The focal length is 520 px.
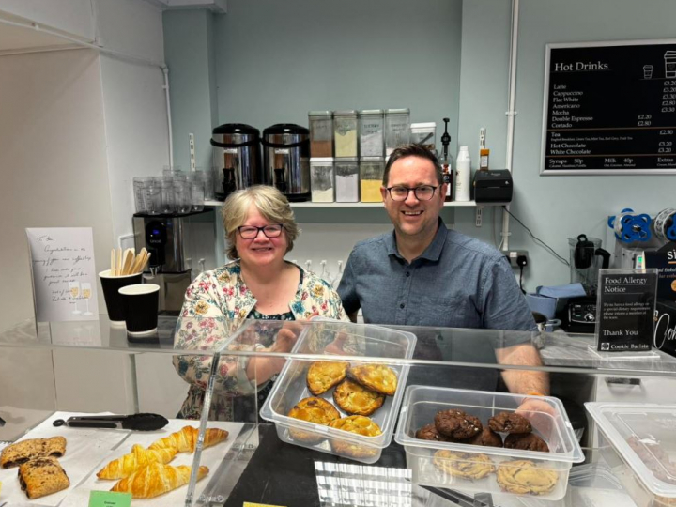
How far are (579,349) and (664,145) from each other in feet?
7.48

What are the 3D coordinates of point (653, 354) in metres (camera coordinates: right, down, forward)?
(0.71, 0.23, 1.16)

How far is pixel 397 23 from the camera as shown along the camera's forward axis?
3.20 m

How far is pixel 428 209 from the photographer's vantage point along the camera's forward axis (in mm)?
1718

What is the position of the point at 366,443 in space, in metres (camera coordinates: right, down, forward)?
(0.06, 0.39, 1.05)

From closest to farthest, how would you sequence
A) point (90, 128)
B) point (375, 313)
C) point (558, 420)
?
point (558, 420) < point (375, 313) < point (90, 128)

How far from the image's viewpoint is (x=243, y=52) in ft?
11.2

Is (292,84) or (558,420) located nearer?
(558,420)

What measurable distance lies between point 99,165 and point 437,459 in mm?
2446

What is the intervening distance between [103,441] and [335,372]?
0.63 m

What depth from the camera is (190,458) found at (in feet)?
4.03

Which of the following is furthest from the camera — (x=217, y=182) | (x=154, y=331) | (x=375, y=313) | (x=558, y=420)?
(x=217, y=182)

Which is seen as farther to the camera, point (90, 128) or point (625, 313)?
point (90, 128)

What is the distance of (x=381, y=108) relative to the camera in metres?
3.30

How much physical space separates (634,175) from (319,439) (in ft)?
8.75

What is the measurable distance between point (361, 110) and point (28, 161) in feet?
6.33

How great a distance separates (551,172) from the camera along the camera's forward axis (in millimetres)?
3002

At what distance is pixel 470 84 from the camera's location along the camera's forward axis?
118 inches

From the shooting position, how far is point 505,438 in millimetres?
1038

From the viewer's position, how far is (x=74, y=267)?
1.35 metres

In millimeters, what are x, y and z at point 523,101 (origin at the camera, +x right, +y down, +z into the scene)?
(1067, -873, 2973)

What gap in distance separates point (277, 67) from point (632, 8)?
82.0 inches

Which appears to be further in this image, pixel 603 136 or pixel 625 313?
pixel 603 136
